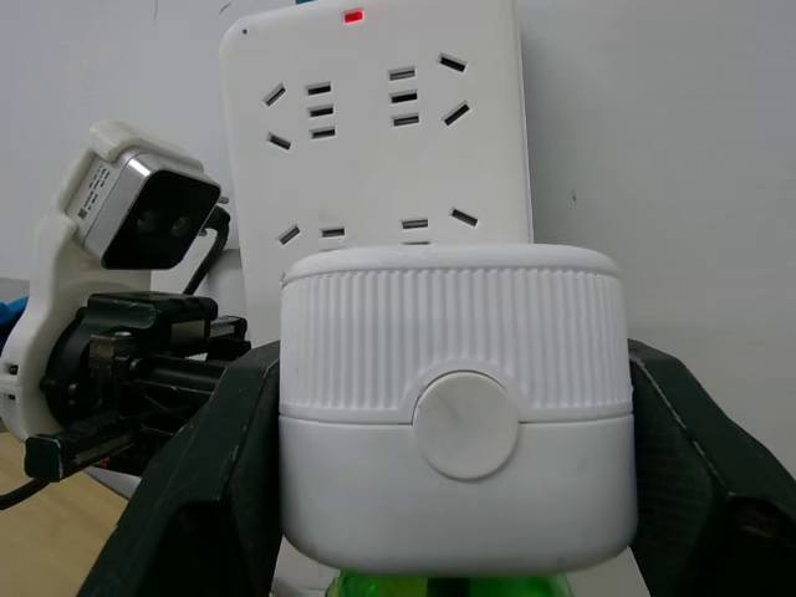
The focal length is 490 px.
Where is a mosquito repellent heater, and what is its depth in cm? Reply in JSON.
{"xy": [449, 399], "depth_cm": 6.6}
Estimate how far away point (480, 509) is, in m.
0.07
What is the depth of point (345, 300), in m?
0.07
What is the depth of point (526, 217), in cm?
12.7
